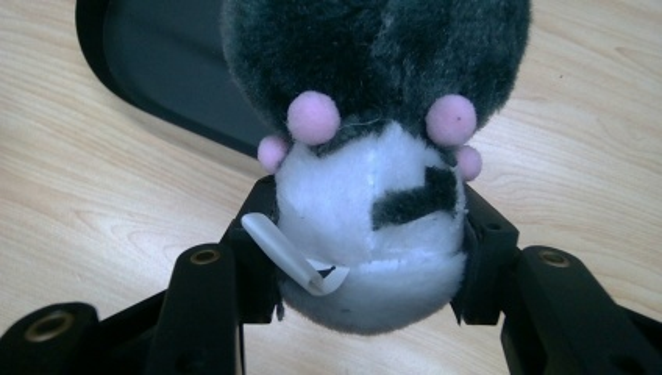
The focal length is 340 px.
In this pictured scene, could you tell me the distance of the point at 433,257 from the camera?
7.1cm

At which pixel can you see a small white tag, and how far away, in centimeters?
[284, 253], 6.8 centimeters

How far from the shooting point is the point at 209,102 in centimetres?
27.0

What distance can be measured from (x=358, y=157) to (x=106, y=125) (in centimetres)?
28.0

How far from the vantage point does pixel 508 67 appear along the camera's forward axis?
0.07 m

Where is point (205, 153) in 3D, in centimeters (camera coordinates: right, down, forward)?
(-10.0, -2.7, 27.0)

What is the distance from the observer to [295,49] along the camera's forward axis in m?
0.06

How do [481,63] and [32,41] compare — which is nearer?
[481,63]

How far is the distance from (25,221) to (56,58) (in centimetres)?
13.3

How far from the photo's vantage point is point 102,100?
27.2cm

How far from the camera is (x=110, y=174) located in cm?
26.9

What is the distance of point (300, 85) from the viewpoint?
6.4 centimetres

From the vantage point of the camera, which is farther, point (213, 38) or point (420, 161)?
point (213, 38)

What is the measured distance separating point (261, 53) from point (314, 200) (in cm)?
3.0

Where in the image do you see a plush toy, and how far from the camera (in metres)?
[375, 157], 0.065 metres

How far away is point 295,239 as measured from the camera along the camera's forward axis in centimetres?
7.4

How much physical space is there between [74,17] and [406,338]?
1.216 ft

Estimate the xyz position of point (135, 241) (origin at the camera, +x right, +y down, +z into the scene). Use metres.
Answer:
(-0.154, 0.043, 0.266)
